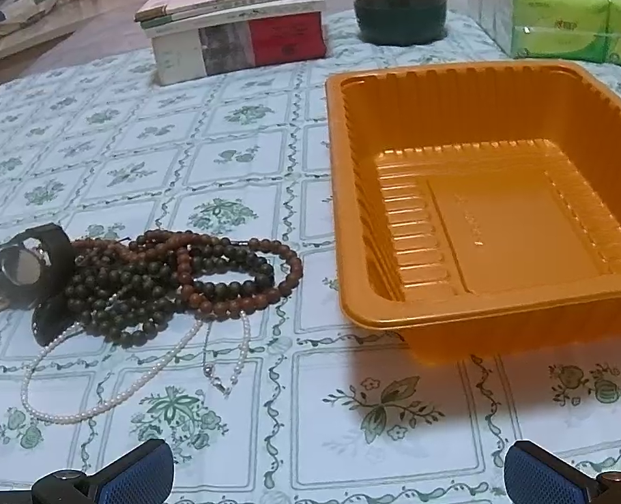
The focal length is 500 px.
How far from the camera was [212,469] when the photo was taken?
0.207 m

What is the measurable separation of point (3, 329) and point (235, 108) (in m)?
0.312

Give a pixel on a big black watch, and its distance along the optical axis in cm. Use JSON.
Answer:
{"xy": [30, 264], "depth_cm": 31.7}

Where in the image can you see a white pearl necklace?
(95, 397)

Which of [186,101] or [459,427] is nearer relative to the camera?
[459,427]

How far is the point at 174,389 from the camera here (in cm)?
24.5

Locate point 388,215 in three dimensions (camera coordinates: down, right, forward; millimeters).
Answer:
(-23, 49, 323)

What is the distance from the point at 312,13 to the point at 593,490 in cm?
60.6

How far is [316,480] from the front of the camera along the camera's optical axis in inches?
7.77

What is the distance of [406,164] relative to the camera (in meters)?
0.369

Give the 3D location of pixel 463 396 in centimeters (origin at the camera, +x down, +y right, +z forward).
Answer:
(6.4, 6.9, 21.5)

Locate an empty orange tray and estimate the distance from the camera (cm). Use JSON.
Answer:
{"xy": [531, 192], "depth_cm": 32.7}

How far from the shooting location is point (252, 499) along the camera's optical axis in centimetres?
19.4

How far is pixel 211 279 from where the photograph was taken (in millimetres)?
310

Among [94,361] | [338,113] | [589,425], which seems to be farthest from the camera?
[338,113]

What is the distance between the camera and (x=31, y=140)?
561 millimetres

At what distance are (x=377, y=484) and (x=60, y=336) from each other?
0.212 meters

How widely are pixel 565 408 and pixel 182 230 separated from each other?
0.270m

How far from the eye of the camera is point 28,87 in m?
0.752

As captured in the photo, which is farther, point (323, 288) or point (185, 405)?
point (323, 288)
